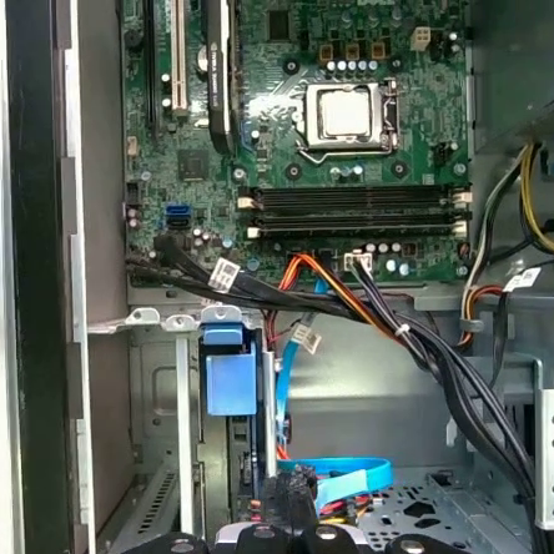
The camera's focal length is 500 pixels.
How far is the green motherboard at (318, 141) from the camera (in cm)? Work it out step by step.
Physical size ≈ 24.2 cm
Edges: (126, 141), (467, 141)
Size in pixels = 467 - 126 = 341 px
Depth = focal length × physical size / size in pixels = 500 × 24.2 / 341 = 35.5 cm
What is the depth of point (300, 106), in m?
0.35
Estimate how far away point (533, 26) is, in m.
0.28
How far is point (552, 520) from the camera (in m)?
0.21
